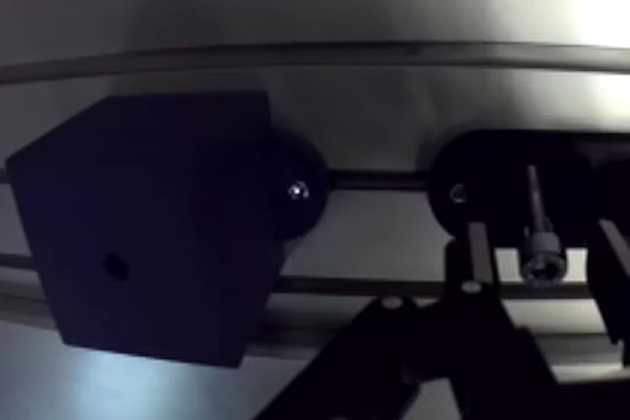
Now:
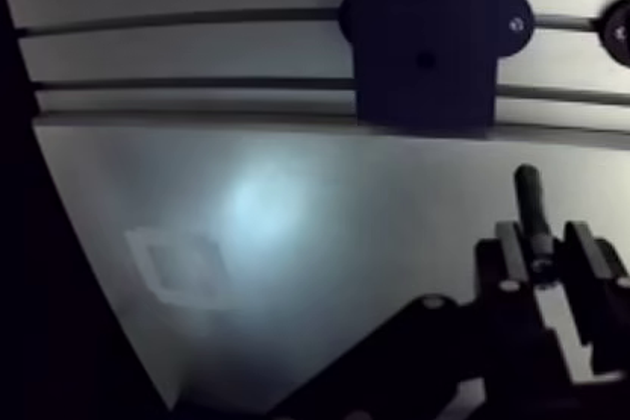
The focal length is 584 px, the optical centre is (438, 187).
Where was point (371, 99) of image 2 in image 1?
[65, 318]
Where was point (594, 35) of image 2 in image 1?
[423, 196]
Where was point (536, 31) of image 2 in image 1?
[334, 196]
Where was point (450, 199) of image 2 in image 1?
out of view
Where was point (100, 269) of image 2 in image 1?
out of view
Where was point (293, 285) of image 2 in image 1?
out of view
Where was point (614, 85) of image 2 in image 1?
hidden
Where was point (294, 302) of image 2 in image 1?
out of view
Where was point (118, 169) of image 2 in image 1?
out of view
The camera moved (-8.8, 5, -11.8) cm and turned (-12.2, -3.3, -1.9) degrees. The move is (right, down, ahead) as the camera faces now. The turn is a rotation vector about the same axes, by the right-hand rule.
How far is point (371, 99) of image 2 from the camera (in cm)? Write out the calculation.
In image 1: (65, 318)
Lens distortion: too large to triangulate
Estimated depth ≈ 30.5 cm
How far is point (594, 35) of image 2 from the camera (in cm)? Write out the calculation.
In image 1: (423, 196)
Lens distortion: too large to triangulate
Estimated depth ≈ 34.2 cm
